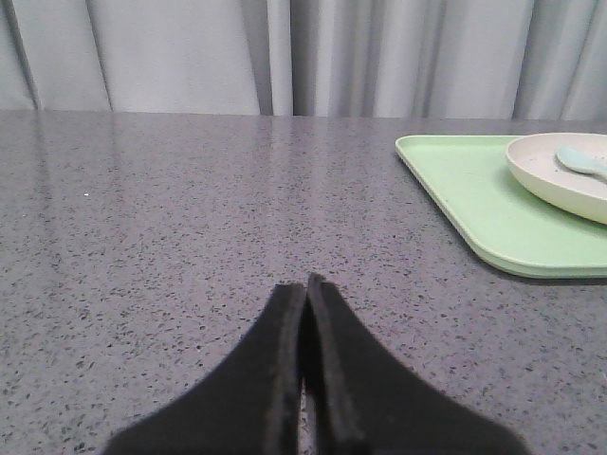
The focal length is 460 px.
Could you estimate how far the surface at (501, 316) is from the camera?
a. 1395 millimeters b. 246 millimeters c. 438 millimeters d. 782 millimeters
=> b
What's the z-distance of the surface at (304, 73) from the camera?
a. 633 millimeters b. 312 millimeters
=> a
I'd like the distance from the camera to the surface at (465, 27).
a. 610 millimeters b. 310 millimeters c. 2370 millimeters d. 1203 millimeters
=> a
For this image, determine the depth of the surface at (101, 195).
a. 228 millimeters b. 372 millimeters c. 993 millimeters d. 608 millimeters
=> b
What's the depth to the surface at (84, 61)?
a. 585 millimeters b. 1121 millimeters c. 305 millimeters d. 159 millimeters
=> a
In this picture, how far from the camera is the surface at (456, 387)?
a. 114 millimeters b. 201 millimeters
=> b
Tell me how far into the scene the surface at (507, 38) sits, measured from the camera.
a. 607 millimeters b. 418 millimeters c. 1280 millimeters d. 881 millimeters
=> a
